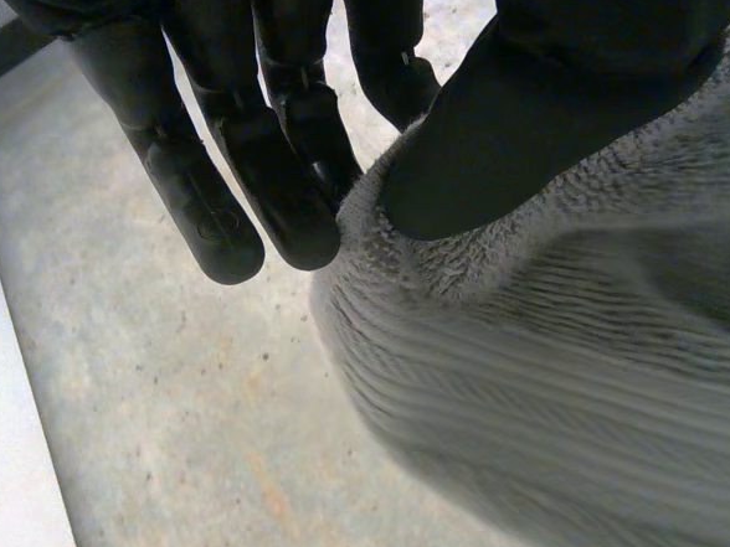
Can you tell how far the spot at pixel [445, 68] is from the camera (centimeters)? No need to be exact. Looks like 78 cm.
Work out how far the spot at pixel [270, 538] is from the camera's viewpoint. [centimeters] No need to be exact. 51 cm, roughly.
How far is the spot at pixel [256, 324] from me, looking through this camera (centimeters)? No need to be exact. I'd say 63 cm.
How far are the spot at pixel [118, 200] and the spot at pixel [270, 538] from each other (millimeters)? I'd say 594 mm.
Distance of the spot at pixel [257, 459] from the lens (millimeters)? Roughly 555 mm from the viewpoint.
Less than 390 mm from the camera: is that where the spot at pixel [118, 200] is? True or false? false
